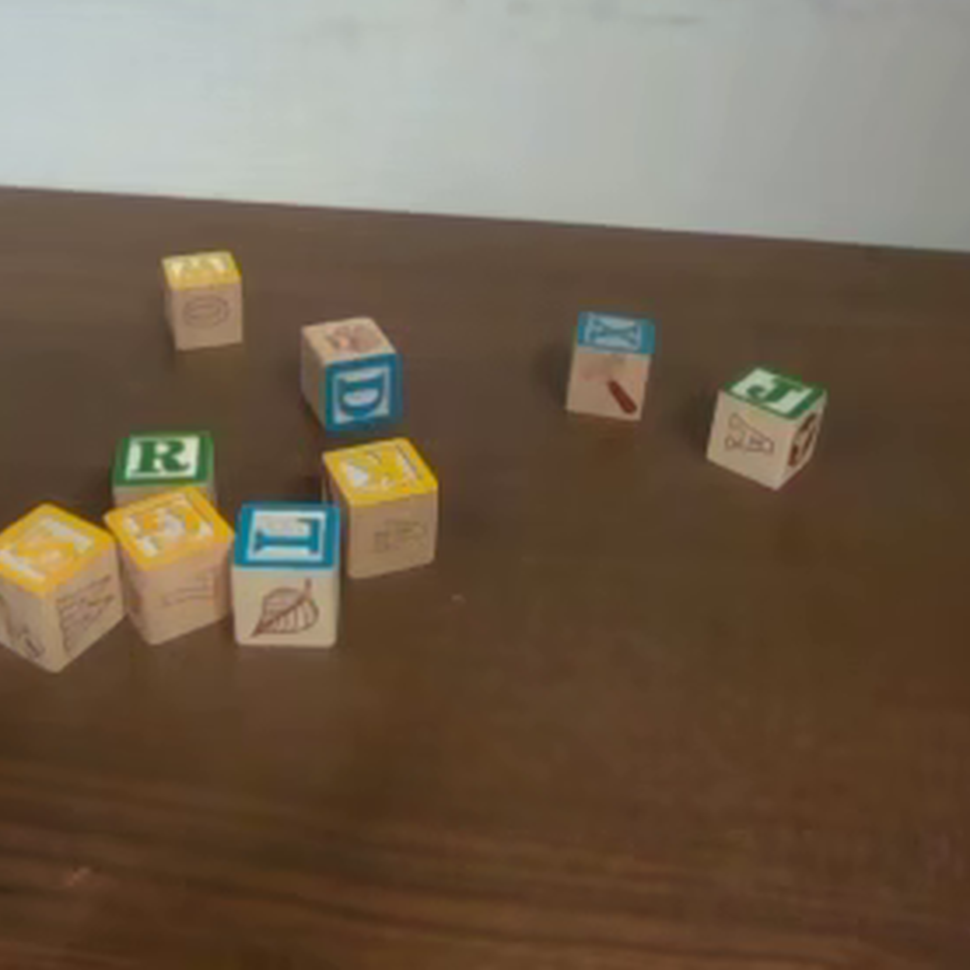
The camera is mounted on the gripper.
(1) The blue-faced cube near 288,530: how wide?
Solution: 3.0 centimetres
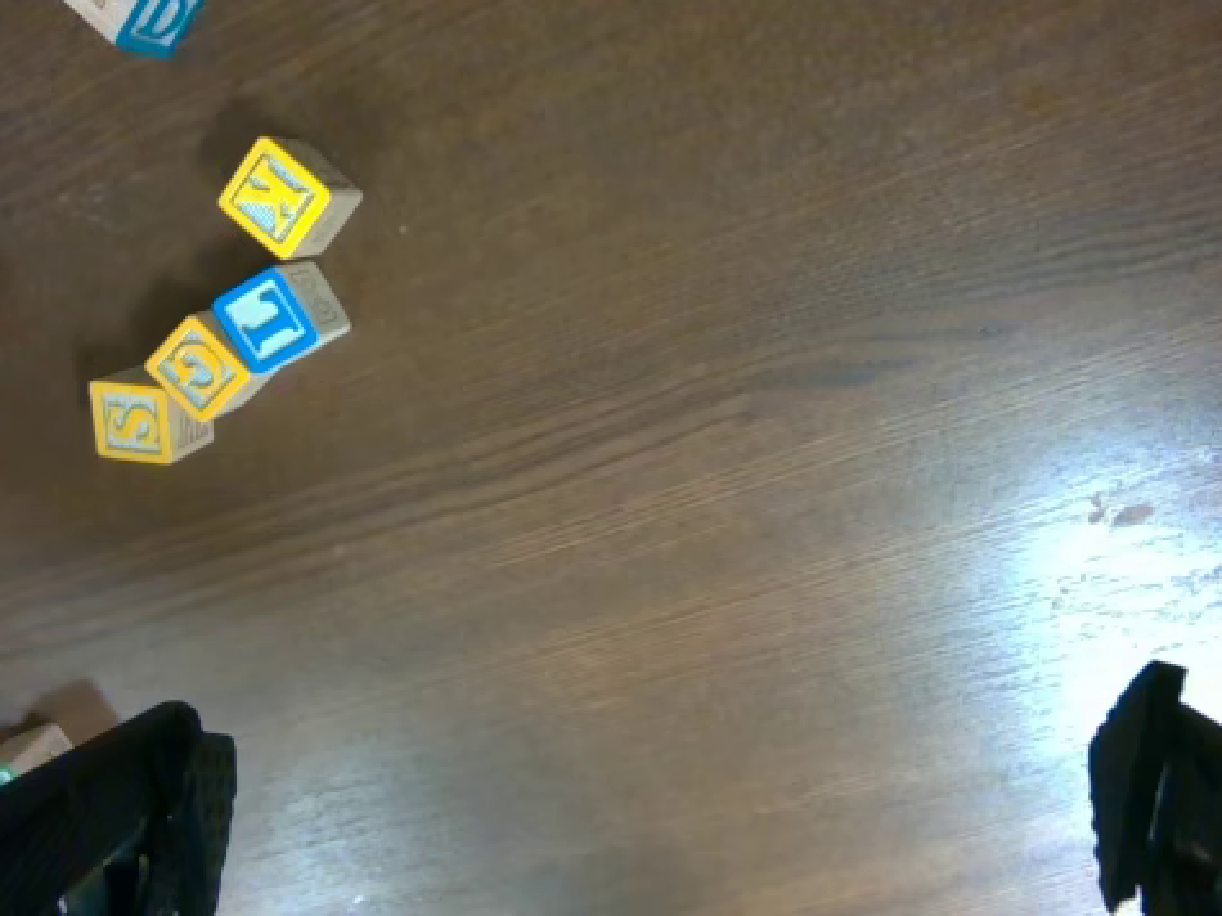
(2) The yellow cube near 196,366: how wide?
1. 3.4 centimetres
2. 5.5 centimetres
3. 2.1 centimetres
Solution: 1. 3.4 centimetres
